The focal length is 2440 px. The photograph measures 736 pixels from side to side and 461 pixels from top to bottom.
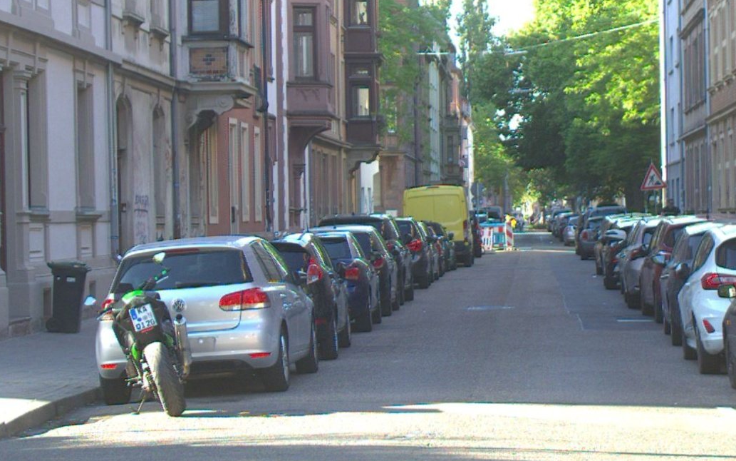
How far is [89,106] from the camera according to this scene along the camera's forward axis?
34851mm

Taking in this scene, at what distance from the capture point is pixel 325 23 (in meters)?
67.8

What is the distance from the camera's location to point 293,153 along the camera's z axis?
62791mm

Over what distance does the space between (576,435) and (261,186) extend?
36882 millimetres

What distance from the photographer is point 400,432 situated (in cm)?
1835

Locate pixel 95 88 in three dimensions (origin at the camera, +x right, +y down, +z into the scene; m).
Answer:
(-3.95, -2.04, 35.20)

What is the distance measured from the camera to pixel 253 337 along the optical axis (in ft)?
72.4

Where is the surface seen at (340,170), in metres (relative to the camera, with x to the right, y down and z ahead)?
(-0.85, -1.83, 75.09)

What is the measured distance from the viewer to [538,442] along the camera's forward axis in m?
17.2

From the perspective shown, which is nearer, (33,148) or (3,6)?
(3,6)

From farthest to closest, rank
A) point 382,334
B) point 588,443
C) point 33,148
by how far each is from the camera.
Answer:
point 382,334 > point 33,148 > point 588,443

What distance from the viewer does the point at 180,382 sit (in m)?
19.7

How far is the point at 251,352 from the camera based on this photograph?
21945mm

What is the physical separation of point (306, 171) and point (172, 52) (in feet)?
71.3

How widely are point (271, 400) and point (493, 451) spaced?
6.20m

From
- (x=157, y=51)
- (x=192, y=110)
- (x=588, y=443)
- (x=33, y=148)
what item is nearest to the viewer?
(x=588, y=443)

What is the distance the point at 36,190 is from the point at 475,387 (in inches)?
395

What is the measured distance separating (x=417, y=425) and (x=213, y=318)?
11.8ft

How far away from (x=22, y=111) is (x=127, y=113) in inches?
266

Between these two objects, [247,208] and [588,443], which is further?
[247,208]

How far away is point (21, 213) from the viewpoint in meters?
30.0

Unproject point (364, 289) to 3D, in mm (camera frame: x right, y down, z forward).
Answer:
(-40, 687, 28790)

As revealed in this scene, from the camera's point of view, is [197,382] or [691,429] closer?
[691,429]
